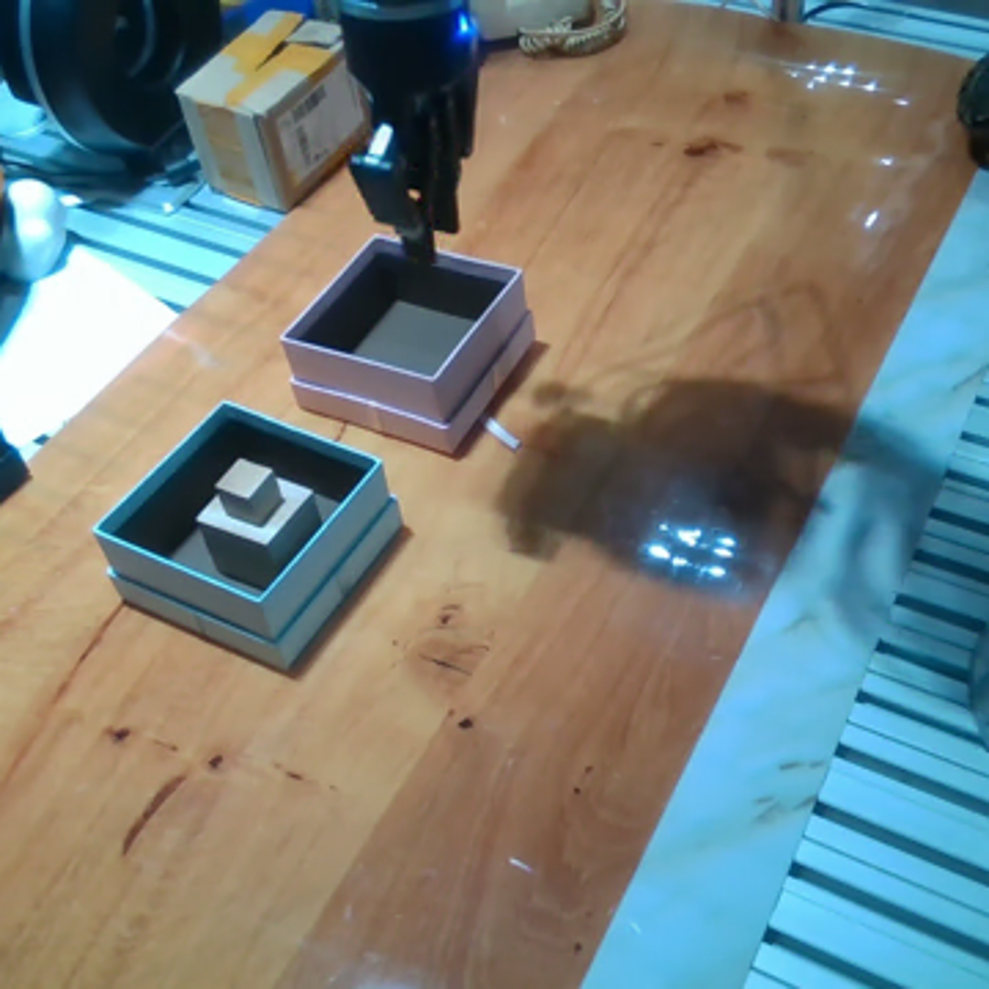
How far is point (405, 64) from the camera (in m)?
0.71
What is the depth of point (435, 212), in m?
0.85
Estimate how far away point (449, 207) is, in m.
0.84
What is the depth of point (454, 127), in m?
0.79
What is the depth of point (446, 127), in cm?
78.9
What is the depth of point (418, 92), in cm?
72.4
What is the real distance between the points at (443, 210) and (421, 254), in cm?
5.0
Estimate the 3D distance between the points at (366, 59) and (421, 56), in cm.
3.3
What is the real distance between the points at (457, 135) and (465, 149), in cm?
3.4
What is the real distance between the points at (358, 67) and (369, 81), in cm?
1.0
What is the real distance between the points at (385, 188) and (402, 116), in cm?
4.2
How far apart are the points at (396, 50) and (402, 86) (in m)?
0.02
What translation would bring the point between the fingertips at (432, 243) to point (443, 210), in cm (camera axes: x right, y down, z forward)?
0.7, -2.3, 0.5
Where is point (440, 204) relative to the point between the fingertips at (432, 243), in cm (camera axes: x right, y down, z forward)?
0.5, -2.6, 0.2
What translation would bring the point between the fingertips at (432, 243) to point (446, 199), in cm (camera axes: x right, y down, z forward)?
0.9, -2.9, -0.3
